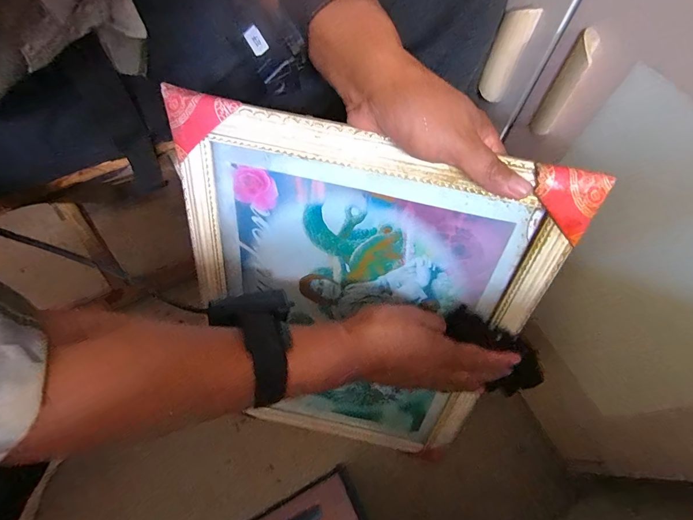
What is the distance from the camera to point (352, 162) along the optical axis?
0.287 m

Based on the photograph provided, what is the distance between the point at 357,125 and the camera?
270 millimetres

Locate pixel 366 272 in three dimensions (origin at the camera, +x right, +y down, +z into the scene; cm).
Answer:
(2.1, 1.2, 37.0)

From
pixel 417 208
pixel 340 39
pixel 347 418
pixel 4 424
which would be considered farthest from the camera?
pixel 347 418

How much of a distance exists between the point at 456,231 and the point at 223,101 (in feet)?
0.734

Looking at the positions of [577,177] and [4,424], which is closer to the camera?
[4,424]

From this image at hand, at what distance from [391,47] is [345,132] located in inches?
2.62

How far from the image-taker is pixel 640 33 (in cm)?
26.6

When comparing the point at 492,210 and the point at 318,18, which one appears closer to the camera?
the point at 318,18

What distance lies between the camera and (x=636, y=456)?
0.406 meters

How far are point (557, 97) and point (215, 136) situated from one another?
300mm

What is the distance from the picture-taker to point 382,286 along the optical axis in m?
0.376

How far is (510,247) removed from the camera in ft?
1.020

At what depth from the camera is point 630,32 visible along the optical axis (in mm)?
272

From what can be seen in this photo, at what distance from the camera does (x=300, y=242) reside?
36.4 centimetres

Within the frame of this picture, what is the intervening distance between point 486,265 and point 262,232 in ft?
0.743

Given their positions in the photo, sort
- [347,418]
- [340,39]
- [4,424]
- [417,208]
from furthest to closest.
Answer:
[347,418]
[417,208]
[340,39]
[4,424]

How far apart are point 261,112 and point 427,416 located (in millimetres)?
442

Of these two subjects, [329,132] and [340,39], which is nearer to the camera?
[340,39]

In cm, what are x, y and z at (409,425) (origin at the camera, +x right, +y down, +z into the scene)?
(9.3, 24.2, 51.7)

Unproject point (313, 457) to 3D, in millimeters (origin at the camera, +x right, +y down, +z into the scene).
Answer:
(-50, 303, 549)

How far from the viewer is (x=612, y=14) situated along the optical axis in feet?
0.893

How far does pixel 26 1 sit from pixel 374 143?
0.214m
